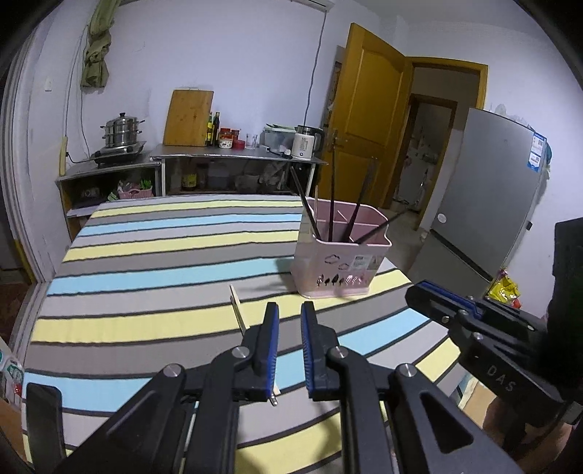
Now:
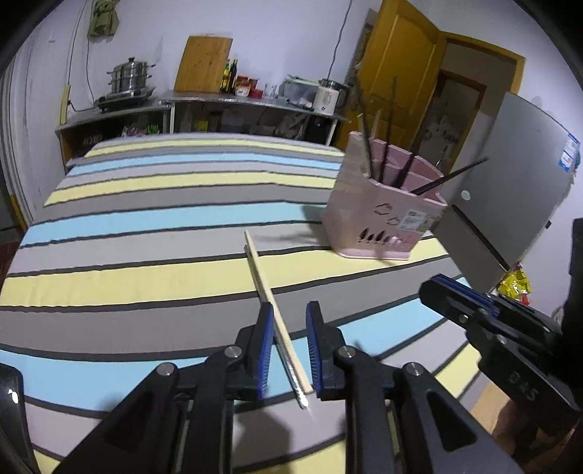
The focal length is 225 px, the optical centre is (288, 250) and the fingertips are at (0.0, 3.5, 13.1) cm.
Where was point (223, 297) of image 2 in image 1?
[216, 333]
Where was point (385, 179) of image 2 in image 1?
[334, 233]
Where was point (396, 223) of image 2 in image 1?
[346, 267]
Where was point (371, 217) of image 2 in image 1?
[324, 266]
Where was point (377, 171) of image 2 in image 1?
[326, 229]
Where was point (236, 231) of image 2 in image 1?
[223, 285]
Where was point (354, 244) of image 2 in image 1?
[315, 287]
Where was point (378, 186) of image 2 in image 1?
[323, 243]
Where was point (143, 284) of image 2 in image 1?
[158, 326]
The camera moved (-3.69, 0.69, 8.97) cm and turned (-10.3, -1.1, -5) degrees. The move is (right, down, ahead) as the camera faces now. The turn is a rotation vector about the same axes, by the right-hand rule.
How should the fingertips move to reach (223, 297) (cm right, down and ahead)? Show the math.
Same point in image 1: (216, 333)
Lens distortion: too large to triangulate
Depth by eye ~ 20.5 cm
Right of the camera ~ -6.2 cm
Down from the camera ~ 4.5 cm
From the fingertips = (right, down, depth) - fingertips = (-6.2, 4.5, 20.5) - (0.0, 3.5, 13.1) = (-6.2, 1.0, 7.4) cm
Between the fingers? no
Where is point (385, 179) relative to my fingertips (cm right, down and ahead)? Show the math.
Same point in image 1: (334, 233)
Lens distortion: too large to triangulate
Depth by eye ~ 26.3 cm
Right of the camera ~ 12.7 cm
Down from the camera ~ -9.3 cm
From the fingertips = (right, down, depth) - fingertips = (12.7, -9.3, 26.3) - (0.0, 3.5, 13.1) = (12.7, -12.8, 13.2) cm
Between the fingers? no
